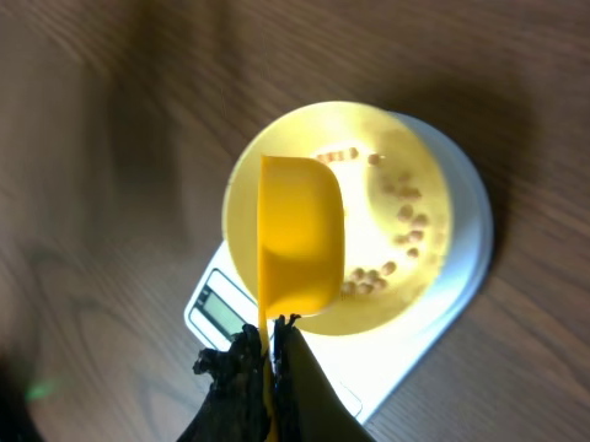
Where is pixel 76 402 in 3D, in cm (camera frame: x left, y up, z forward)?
(22.5, -18.7, 39.0)

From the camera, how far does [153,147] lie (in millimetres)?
357

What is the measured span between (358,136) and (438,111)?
0.268 ft

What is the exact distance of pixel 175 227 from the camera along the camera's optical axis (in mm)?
345

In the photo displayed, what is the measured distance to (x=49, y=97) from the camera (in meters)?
0.42

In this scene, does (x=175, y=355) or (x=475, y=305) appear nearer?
(x=475, y=305)

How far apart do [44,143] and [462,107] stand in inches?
16.47

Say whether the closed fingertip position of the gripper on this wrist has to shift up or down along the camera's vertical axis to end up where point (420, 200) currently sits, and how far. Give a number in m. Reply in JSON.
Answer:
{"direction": "up", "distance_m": 0.045}

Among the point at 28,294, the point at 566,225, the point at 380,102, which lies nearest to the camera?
the point at 566,225

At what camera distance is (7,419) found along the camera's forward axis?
0.43 m

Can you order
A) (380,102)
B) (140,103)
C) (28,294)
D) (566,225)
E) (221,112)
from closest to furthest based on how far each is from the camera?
(566,225)
(380,102)
(221,112)
(140,103)
(28,294)

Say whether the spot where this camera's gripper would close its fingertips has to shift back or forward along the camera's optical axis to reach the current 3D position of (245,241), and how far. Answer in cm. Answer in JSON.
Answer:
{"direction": "forward", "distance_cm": 14.0}

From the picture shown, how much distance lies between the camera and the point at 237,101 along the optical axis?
12.72 inches

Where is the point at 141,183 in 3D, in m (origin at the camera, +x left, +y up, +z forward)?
(0.143, 0.035, 0.361)

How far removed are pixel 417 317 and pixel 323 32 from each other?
20.9 centimetres

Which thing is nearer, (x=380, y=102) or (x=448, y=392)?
(x=448, y=392)

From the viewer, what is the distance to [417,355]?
24.3 cm

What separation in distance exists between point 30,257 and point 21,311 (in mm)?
65

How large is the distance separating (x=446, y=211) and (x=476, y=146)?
9.6cm

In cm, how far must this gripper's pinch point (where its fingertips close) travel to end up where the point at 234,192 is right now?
14.6

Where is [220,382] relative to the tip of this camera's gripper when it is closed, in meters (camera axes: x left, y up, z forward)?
(0.004, 0.005, -0.022)

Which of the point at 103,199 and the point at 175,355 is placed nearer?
the point at 175,355

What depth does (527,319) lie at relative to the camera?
241mm

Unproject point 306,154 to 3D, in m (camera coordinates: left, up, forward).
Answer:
(-0.006, 0.039, 0.237)

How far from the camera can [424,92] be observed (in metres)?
0.27

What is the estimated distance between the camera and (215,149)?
330 mm

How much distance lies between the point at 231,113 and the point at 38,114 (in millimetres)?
263
